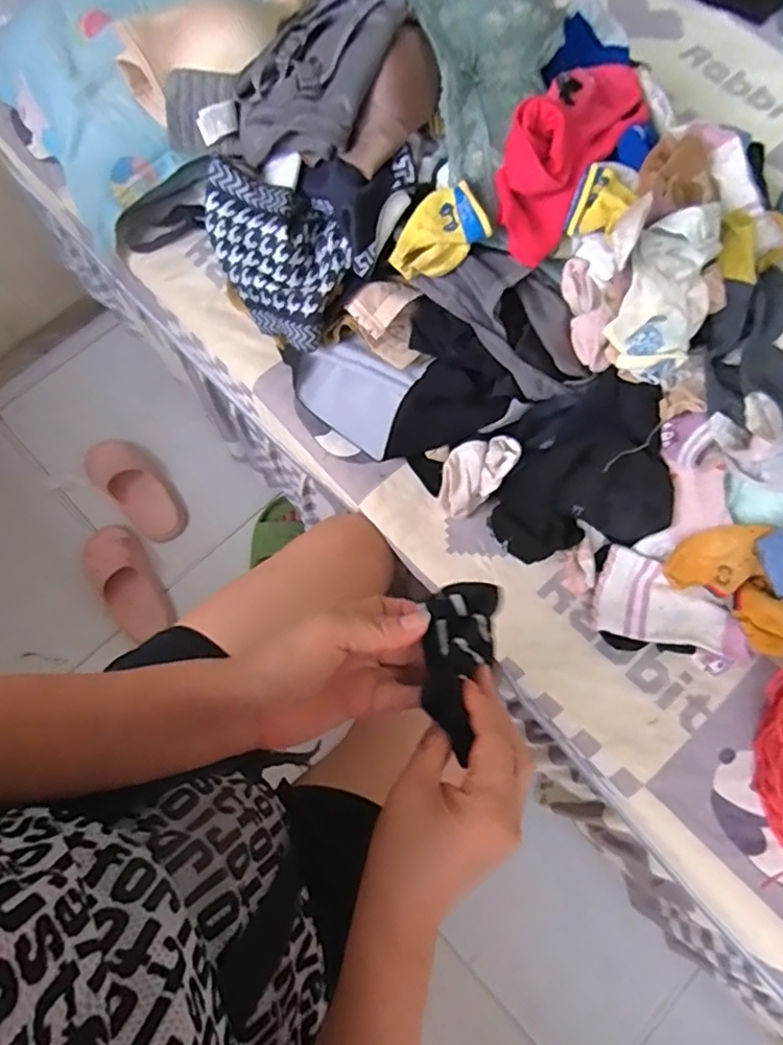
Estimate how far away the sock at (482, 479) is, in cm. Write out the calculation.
Edges: (515, 440), (444, 514)
Real size ≈ 10.5 cm
Size in the image = sqrt((515 - 444)^2 + (514 - 440)^2) = 103 px
Focal length ≈ 600 px
Distance from the camera = focal length * real size / size in the image = 600 * 10.5 / 103 = 61.2 cm
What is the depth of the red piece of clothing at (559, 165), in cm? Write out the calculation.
Edges: (636, 73), (508, 250)
Real size ≈ 19.8 cm
Size in the image = sqrt((636 - 508)^2 + (250 - 73)^2) = 218 px
Distance from the camera = focal length * real size / size in the image = 600 * 19.8 / 218 = 54.5 cm
